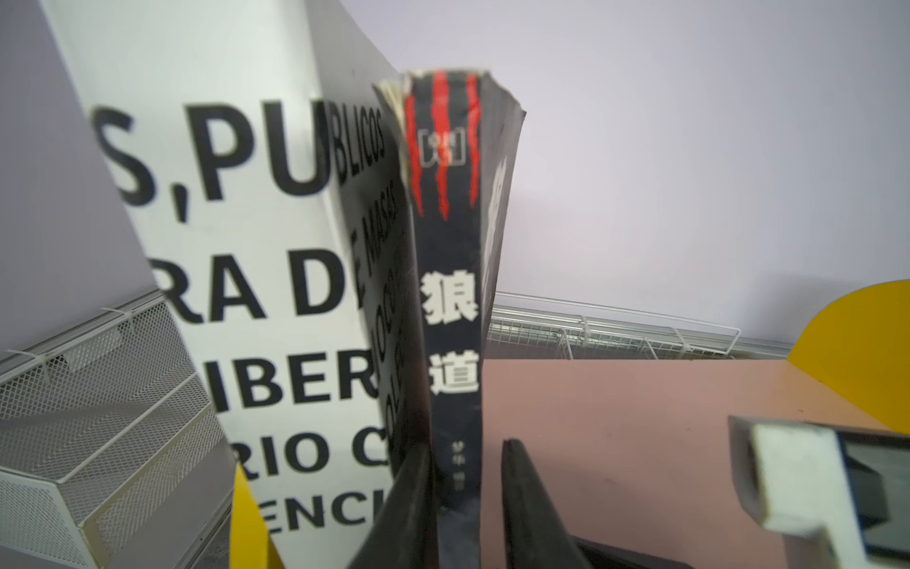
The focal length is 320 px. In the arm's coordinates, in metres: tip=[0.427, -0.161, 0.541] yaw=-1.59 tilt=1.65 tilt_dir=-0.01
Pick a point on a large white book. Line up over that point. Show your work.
Large white book: pixel (245, 245)
Spot straight below the gripper: below the picture
Offset right in the picture ≈ -0.046 m
Offset up in the picture ≈ -0.010 m (measured in the arm's xy plane; from this camera angle, the point appears above the landing spot)
Picture right, in the arm's axes = (cos(yaw), sin(yaw)) = (cos(-1.59), sin(-1.59)) = (-0.019, -1.000)
Picture up, in the arm's axes = (-sin(yaw), cos(yaw)) = (1.000, -0.019)
Move = offset right × picture right + offset up × picture up = -0.046 × (-0.019, -1.000) + (-0.010) × (1.000, -0.019) = (-0.009, 0.046) m
Target = tip + move = (0.427, -0.161) + (-0.009, 0.046) = (0.418, -0.115) m
Distance to move = √((-0.009)² + 0.046²) = 0.047 m
Already lined up (within 0.02 m)? 0.047 ≥ 0.02, so no
